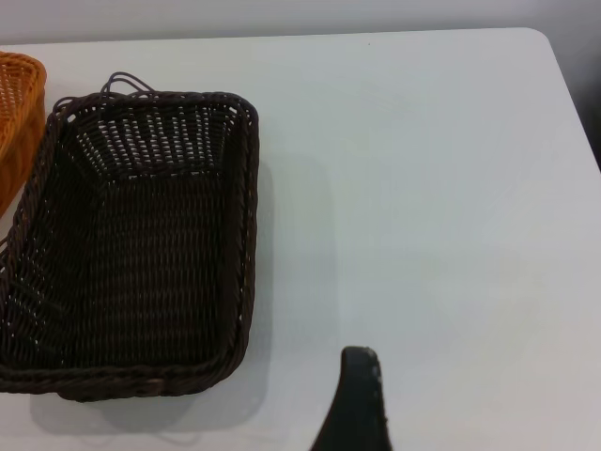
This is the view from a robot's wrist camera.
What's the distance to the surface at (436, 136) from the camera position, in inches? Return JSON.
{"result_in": 24.4}
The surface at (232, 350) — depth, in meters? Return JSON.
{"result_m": 0.409}
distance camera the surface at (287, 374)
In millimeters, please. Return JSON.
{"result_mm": 479}
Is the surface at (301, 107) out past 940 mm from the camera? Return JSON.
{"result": false}
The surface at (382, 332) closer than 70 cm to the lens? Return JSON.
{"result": true}
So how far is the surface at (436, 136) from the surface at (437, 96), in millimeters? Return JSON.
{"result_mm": 62}
